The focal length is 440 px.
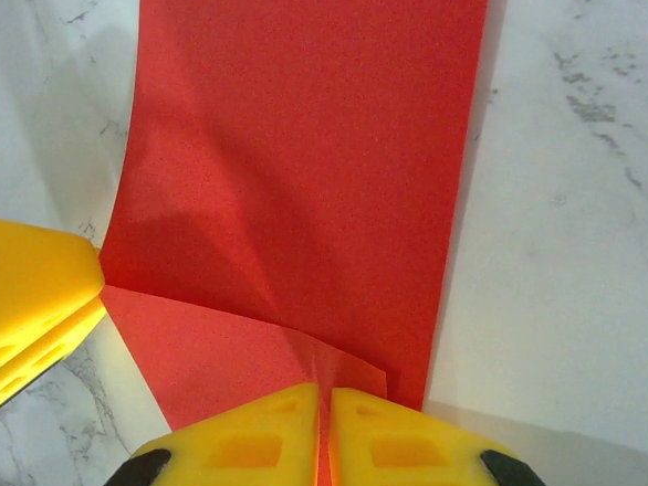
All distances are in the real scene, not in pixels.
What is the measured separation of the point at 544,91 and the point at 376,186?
0.032 metres

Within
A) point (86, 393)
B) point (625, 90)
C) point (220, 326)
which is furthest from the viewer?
point (86, 393)

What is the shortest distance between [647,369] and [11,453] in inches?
9.43

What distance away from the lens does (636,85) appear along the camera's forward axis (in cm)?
6.2

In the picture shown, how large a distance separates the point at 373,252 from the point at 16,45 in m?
0.170

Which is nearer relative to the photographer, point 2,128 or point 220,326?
point 220,326

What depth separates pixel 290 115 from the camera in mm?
94

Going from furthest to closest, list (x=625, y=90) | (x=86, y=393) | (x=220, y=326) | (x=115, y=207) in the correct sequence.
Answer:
1. (x=86, y=393)
2. (x=115, y=207)
3. (x=220, y=326)
4. (x=625, y=90)

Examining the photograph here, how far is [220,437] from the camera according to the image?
70mm

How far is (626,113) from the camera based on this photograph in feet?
0.206

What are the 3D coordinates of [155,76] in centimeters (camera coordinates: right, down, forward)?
(-4.7, -4.6, 12.0)

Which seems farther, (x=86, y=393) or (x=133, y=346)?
(x=86, y=393)

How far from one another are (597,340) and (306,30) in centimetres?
7.9

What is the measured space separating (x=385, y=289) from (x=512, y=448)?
3.5 cm

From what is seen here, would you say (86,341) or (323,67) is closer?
(323,67)

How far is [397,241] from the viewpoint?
83 millimetres

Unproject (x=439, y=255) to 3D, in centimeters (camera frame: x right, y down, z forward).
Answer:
(2.1, 0.2, 7.9)

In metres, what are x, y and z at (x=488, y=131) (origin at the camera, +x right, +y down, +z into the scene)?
(0.028, -0.019, 0.074)

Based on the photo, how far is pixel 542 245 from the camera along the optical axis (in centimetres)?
7.0

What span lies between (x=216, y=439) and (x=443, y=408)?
42 mm

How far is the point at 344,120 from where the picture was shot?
8.7 centimetres

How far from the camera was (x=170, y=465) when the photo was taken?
0.198 feet

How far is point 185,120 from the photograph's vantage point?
0.114 m
